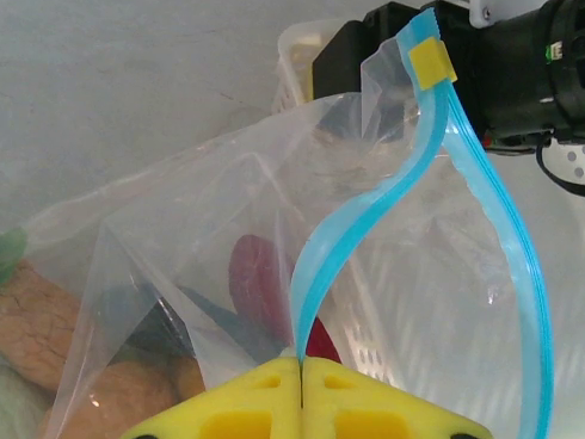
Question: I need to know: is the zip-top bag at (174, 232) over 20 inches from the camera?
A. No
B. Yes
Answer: A. No

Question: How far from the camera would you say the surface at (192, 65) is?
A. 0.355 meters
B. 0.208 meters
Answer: A. 0.355 meters

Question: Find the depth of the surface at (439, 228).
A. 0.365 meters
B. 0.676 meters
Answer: A. 0.365 meters

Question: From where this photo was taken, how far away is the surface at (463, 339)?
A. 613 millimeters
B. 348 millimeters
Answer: B. 348 millimeters

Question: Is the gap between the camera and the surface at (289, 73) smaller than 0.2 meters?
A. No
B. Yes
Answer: A. No

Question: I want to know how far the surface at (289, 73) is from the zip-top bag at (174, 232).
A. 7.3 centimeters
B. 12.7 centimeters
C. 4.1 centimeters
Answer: B. 12.7 centimeters

